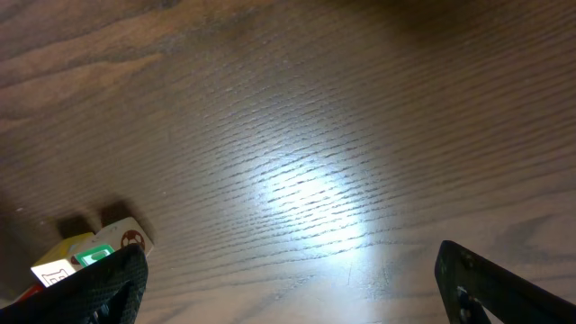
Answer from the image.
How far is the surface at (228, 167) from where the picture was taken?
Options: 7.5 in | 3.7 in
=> 7.5 in
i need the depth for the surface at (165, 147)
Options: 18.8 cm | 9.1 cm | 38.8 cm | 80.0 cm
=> 18.8 cm
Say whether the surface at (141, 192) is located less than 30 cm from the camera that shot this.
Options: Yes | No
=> Yes
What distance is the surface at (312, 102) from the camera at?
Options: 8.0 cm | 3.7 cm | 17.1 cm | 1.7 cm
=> 17.1 cm
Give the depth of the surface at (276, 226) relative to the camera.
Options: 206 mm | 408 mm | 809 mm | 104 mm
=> 206 mm
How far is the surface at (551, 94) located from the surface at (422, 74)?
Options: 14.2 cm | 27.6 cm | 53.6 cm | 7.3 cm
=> 7.3 cm
